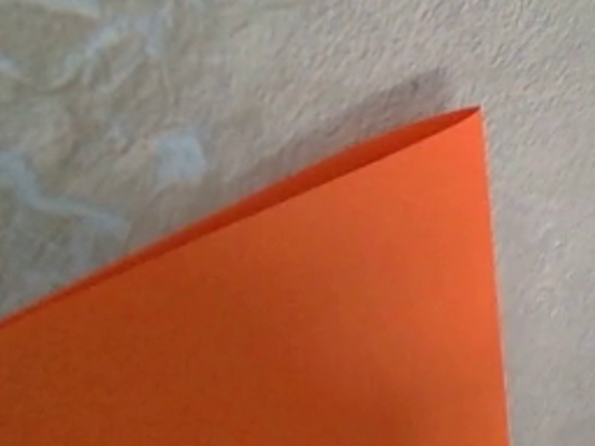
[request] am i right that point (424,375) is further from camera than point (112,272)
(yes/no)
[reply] Yes
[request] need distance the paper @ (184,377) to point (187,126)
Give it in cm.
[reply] 1.8
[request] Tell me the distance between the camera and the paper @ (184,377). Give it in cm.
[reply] 6.8
